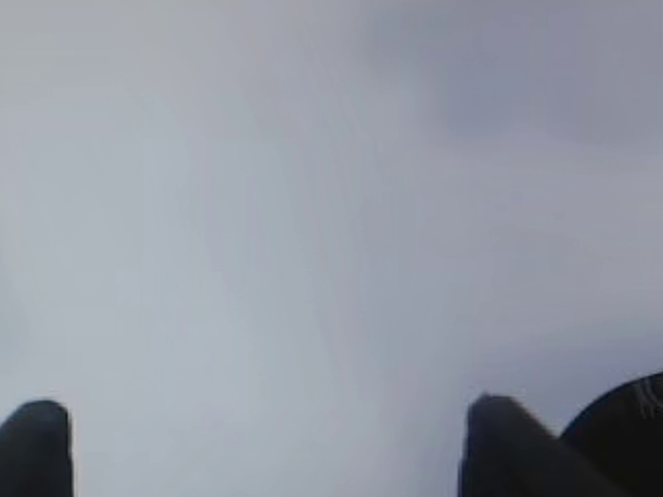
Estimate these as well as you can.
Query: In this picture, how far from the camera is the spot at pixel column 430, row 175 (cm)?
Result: 34.6 centimeters
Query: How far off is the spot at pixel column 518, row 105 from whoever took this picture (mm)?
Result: 347 millimeters
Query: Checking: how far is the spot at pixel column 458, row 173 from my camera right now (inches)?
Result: 13.6 inches
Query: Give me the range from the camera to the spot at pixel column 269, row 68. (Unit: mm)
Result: 346 millimeters
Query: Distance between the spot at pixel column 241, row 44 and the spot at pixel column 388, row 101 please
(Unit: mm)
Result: 55 millimeters
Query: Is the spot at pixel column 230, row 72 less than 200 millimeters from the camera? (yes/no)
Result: no
